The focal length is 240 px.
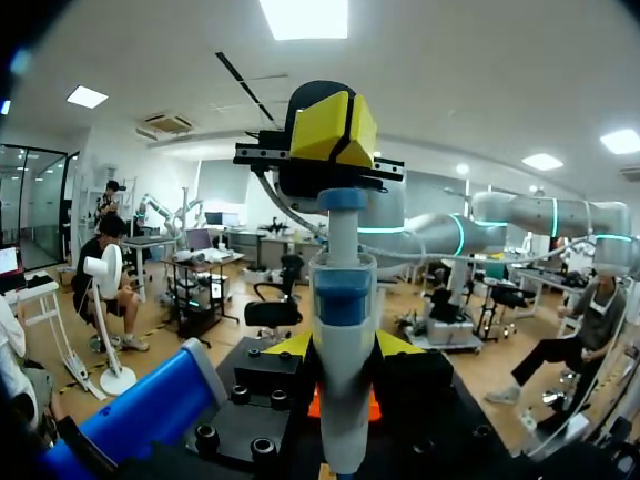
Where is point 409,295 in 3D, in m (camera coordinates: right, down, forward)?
(1.584, 0.991, 3.891)

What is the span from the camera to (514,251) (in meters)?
4.111

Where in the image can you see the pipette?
(341, 298)

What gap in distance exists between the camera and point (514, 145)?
243.7 cm

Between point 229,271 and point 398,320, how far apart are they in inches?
129.29

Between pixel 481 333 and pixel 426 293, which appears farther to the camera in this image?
pixel 426 293

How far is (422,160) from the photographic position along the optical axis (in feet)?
13.388

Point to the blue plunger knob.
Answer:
(341, 200)

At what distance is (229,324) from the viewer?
2.285 meters

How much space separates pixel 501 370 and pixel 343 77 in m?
3.223

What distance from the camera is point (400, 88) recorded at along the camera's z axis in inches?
77.80

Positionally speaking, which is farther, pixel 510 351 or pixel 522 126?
pixel 522 126

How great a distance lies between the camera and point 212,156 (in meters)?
5.032

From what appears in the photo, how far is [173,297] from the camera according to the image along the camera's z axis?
7.718 feet

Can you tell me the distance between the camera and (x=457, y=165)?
3.906 metres

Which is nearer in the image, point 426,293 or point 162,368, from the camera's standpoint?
point 162,368

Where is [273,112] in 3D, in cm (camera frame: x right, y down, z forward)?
(-69.3, -179.9, 294.8)

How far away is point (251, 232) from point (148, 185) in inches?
107.19

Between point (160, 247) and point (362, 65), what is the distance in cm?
429.3
